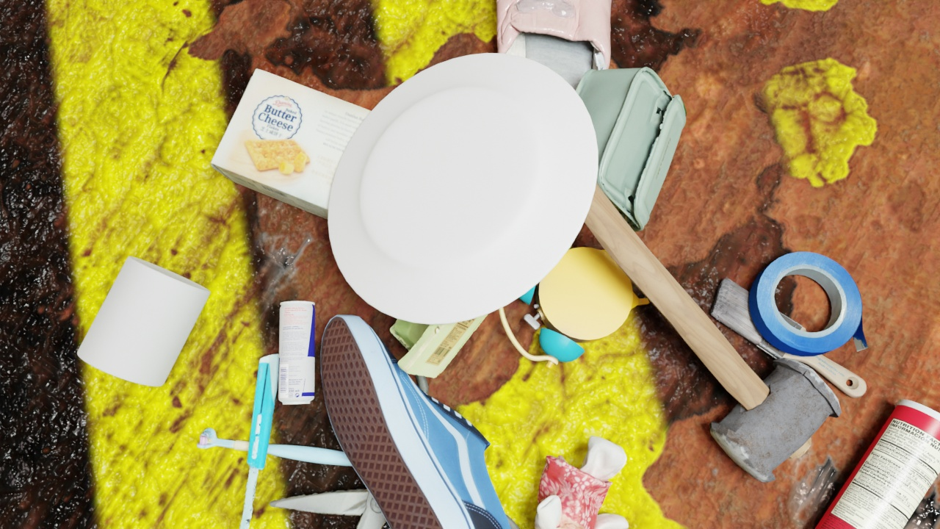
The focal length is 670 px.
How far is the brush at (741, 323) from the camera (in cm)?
60.0
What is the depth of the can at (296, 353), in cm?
62.9
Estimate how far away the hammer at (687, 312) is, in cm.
55.3
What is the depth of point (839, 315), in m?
0.585
